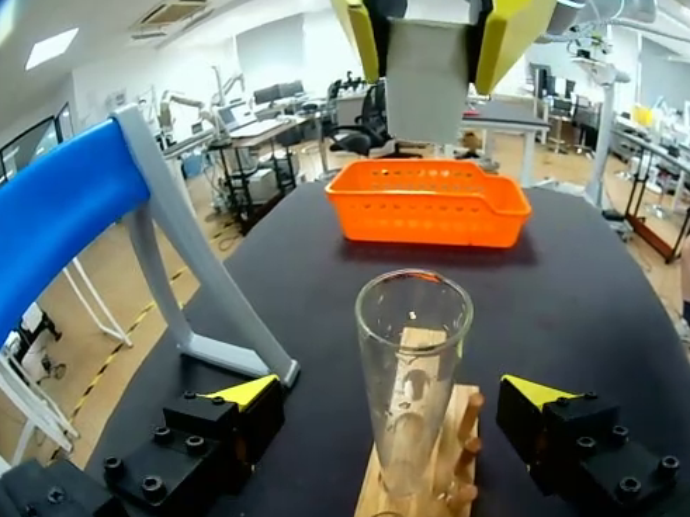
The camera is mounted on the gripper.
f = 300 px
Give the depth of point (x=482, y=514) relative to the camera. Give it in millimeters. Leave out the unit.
139
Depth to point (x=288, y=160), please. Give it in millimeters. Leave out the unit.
2475
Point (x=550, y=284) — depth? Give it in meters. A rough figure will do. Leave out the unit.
0.32
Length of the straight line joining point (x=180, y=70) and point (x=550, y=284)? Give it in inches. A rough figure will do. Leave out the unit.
234
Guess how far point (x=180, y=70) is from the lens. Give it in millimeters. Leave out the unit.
3932
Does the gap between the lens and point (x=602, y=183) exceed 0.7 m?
Yep.
